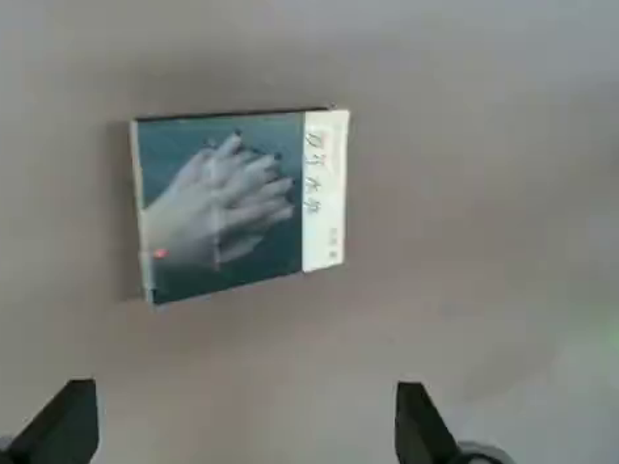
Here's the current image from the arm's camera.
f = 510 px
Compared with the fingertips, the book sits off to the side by 30 mm to the left.
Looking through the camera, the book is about 469 mm away.
